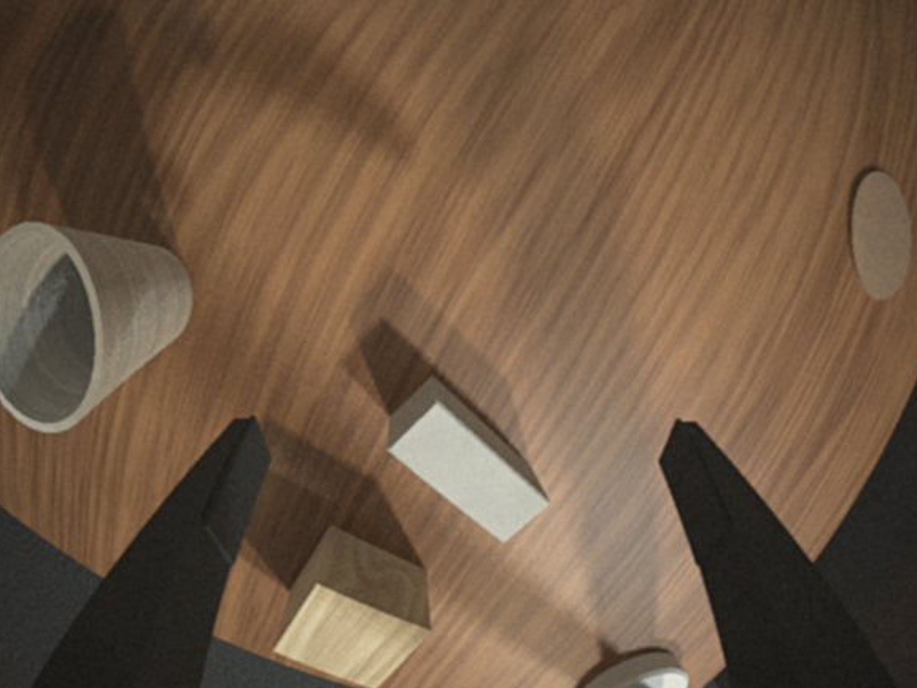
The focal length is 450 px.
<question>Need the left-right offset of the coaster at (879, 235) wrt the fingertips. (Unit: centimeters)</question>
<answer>27.3 cm to the right.</answer>
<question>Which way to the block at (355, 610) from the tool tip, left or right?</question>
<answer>Left.</answer>
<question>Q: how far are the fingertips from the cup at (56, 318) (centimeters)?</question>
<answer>~17.0 cm.</answer>
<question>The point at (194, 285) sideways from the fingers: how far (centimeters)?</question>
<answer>11.8 cm to the left.</answer>
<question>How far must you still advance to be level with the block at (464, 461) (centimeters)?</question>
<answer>~4.6 cm.</answer>
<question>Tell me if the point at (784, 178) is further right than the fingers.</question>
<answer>Yes.</answer>
